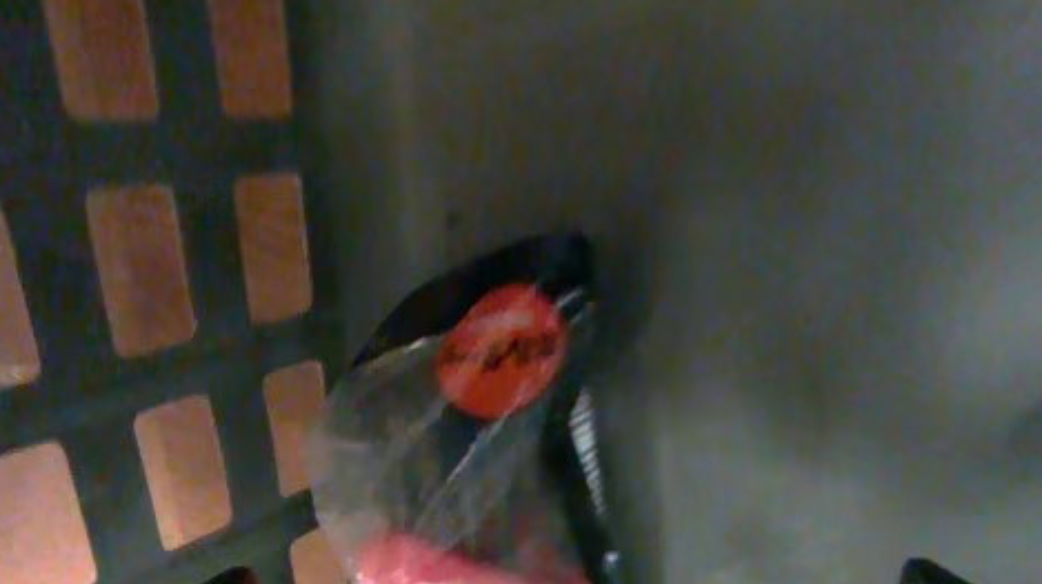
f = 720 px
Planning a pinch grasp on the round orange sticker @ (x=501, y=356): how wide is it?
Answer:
2.1 cm
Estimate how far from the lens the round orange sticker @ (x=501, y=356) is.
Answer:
10.8 cm
